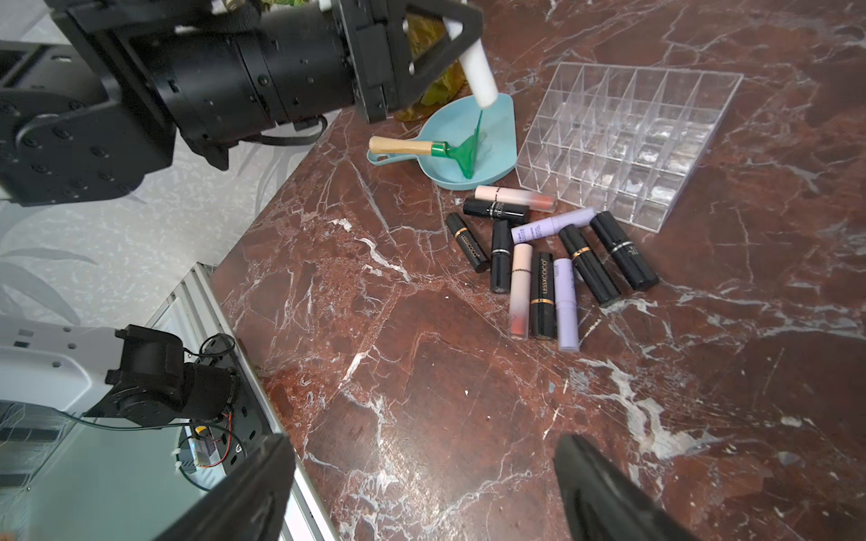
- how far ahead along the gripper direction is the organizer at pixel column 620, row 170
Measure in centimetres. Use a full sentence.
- The forward distance from the fingertips along the approach axis to the organizer at pixel column 620, row 170 is 25.2 centimetres.
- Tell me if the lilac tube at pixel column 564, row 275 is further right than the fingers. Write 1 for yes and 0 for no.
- 1
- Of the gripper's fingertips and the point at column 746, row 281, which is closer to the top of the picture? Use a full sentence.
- The point at column 746, row 281 is closer to the top edge than the gripper's fingertips.
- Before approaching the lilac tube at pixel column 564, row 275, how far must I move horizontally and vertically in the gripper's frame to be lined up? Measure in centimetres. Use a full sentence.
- It's 13.1 centimetres to the right and 4.2 centimetres down in the gripper's frame.
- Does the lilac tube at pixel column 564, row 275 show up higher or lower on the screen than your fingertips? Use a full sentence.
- In the photo, the lilac tube at pixel column 564, row 275 appears higher than the fingertips.
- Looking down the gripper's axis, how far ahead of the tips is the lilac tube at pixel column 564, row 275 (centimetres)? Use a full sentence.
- Only counting the approach direction, the lilac tube at pixel column 564, row 275 is forward of the fingertip plane by 19.5 centimetres.
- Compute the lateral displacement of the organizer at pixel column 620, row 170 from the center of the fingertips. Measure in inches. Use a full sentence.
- For the fingers to line up with the organizer at pixel column 620, row 170, the hand should shift 7.7 inches to the right.
